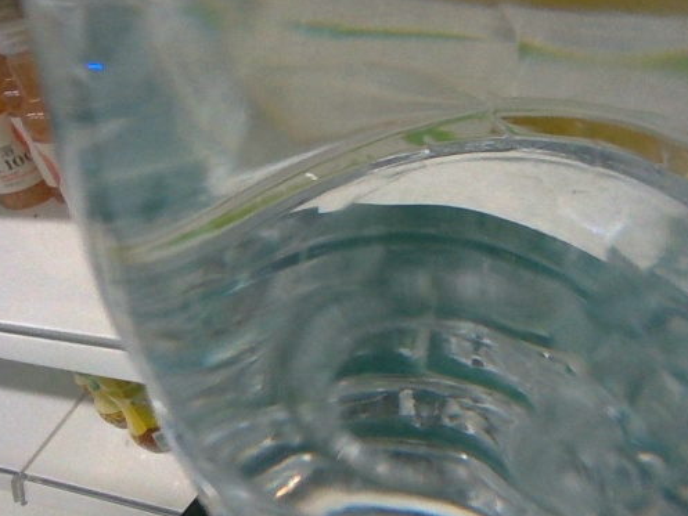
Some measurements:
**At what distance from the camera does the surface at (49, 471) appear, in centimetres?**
The surface at (49, 471) sits 68.8 cm from the camera.

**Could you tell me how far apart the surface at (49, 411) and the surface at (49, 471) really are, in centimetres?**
The vector from the surface at (49, 411) to the surface at (49, 471) has a length of 9.7 cm.

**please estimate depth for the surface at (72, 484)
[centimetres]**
Seen from the camera, the surface at (72, 484) lies at a depth of 66.7 cm.

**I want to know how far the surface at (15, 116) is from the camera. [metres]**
From where the picture was taken, the surface at (15, 116) is about 0.545 m away.

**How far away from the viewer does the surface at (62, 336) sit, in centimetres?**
The z-distance from the camera to the surface at (62, 336) is 44.6 cm.

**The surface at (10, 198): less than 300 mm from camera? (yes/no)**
No.

